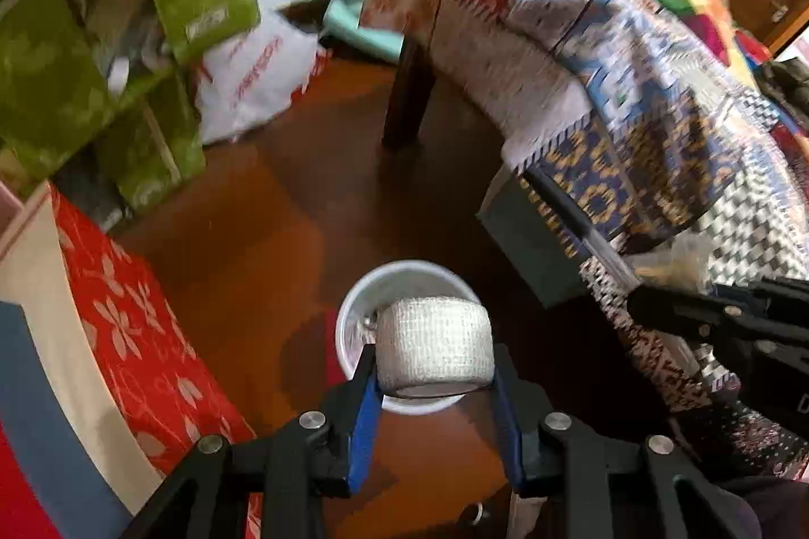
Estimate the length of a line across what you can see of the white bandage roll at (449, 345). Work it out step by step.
Physical span ≈ 3.3 cm
Edge pixels: (376, 349), (491, 344)
Apparent span = √((491 - 376)² + (349 - 344)²) = 115 px
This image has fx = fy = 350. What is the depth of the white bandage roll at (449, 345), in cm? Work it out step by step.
Depth = focal length · physical span / apparent span = 350 · 3.3 / 115 = 10.0 cm
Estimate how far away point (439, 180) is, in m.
0.706
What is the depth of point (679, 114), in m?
0.263
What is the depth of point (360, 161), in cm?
67.9
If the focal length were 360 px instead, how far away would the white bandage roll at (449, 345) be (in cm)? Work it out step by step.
Depth = focal length · physical span / apparent span = 360 · 3.3 / 115 = 10.3 cm
